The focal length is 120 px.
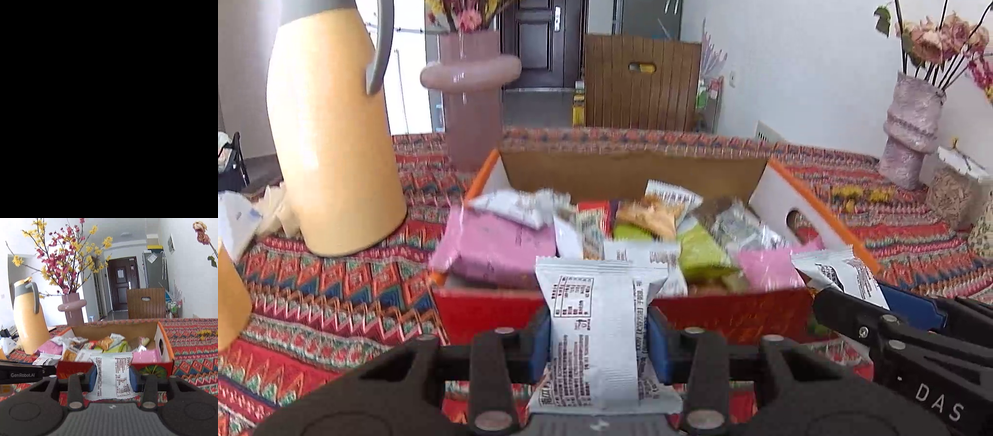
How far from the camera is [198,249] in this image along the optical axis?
860 mm

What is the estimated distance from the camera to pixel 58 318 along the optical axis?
3.14 metres

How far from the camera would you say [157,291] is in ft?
3.68

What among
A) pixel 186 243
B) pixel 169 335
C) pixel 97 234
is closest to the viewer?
pixel 169 335

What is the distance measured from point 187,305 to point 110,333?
162.9 centimetres

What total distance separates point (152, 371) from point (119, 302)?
477.7 cm

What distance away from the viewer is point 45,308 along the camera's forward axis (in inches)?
124.61

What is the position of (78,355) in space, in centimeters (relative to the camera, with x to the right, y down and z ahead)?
(-7.8, 7.0, 30.7)

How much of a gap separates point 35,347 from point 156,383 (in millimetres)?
499

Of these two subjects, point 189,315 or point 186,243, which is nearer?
point 186,243

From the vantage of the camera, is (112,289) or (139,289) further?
(112,289)

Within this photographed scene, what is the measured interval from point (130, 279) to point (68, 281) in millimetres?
4423

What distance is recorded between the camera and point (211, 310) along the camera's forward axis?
33.70 inches

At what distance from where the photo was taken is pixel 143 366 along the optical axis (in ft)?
0.64

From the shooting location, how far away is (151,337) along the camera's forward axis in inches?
16.07

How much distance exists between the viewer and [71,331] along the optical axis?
46.4 cm

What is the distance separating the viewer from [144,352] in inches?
9.97

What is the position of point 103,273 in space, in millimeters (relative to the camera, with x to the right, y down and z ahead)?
(-194, -1957, 4242)

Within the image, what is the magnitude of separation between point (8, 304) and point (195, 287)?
11.090 ft

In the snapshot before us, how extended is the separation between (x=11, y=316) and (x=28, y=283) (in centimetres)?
259.9

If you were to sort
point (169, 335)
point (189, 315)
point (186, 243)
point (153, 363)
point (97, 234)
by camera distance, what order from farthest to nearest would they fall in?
point (97, 234) → point (189, 315) → point (186, 243) → point (169, 335) → point (153, 363)

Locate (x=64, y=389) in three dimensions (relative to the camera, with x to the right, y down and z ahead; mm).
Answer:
(-36, 48, 85)

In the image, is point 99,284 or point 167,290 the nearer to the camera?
point 167,290
